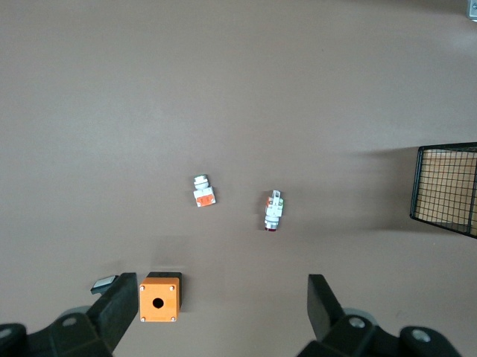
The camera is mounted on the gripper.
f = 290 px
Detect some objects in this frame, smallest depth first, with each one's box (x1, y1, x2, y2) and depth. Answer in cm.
1. black wire basket: [410, 142, 477, 238], 55.0 cm
2. orange box: [139, 272, 182, 322], 56.4 cm

